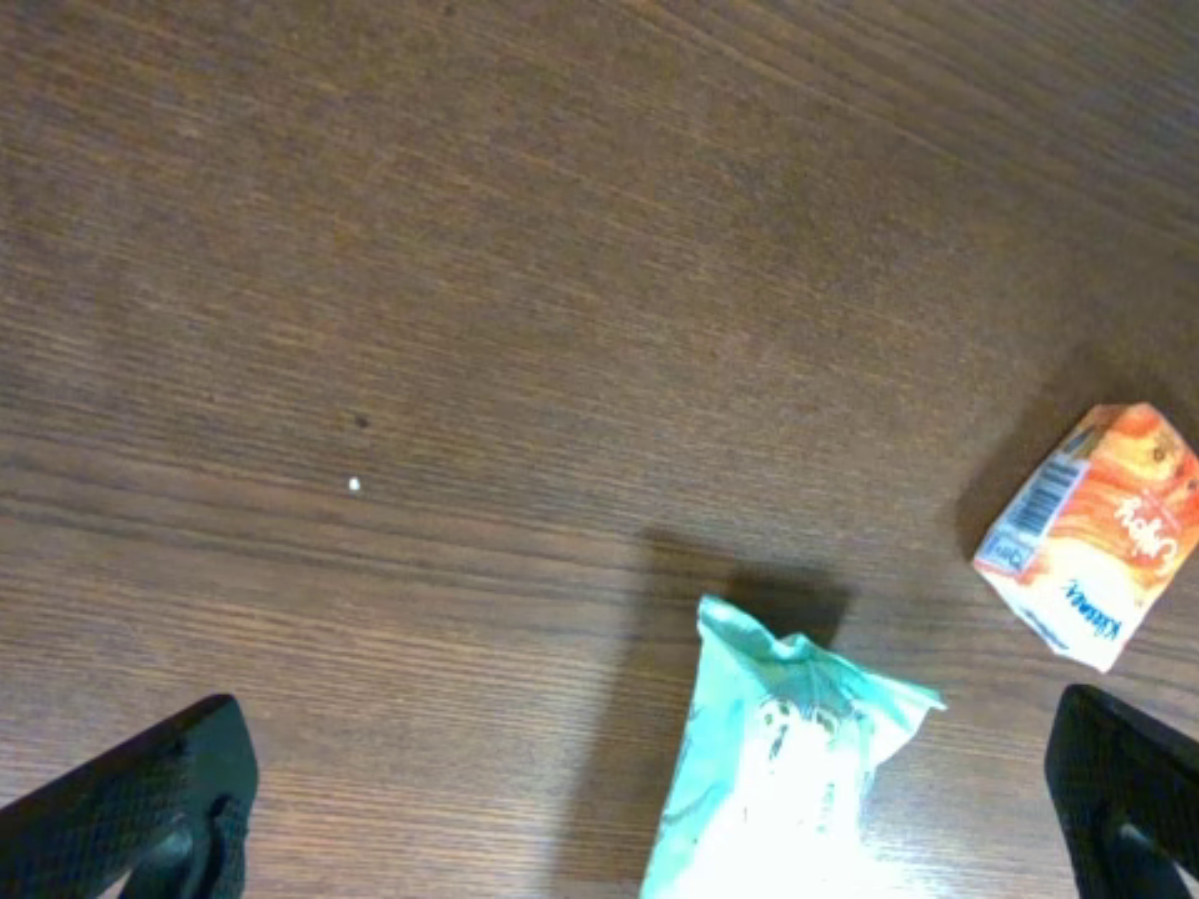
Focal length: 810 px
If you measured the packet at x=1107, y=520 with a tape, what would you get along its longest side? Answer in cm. 8.0 cm
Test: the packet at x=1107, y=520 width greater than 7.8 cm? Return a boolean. False
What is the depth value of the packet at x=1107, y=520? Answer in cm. 25.7 cm
